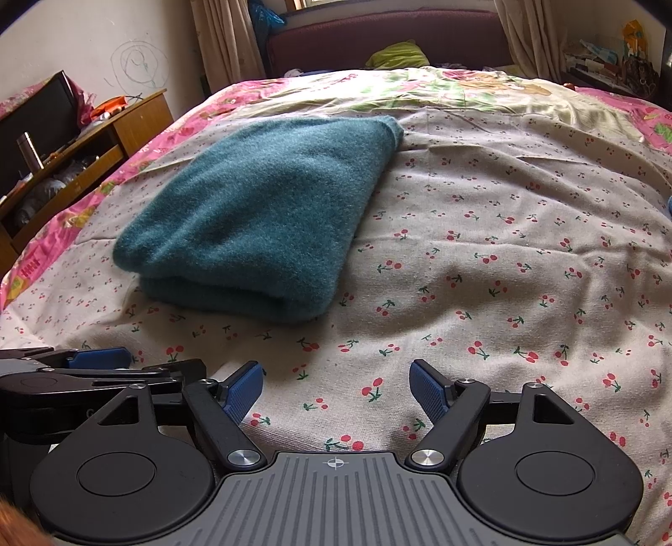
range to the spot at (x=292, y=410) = 0.17 m
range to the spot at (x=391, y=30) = 1.40 m
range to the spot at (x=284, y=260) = 0.20 m
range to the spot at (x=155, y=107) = 1.11 m
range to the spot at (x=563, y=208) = 0.26 m
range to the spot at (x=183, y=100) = 1.76 m
